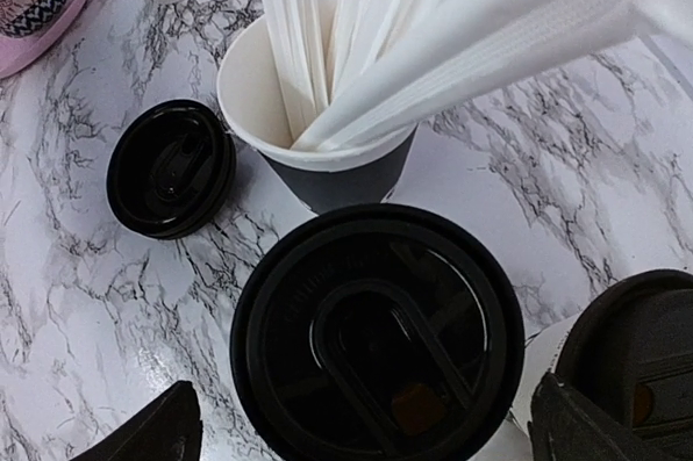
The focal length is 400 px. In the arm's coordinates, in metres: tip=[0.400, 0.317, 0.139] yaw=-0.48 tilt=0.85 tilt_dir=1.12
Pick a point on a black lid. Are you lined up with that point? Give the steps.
Black lid: at (655, 355)
Going straight down, the gripper lands at: (367, 406)
Gap right in the picture ≈ 0.089 m
Gap up in the picture ≈ 0.005 m
Picture right, in the arm's axes = (cos(yaw), sin(yaw)) = (cos(-0.48), sin(-0.48)) = (0.887, -0.462)
Picture up, in the arm's axes = (-sin(yaw), cos(yaw)) = (0.462, 0.887)
Move = gap right * picture right + gap up * picture up = 0.089 * (0.887, -0.462) + 0.005 * (0.462, 0.887) = (0.081, -0.037) m
Target = tip + move = (0.400, 0.317) + (0.081, -0.037) = (0.481, 0.280) m
Distance to move = sqrt(0.081^2 + (-0.037)^2) = 0.089 m
Lined up (within 0.02 m)? 0.089 >= 0.02, so no
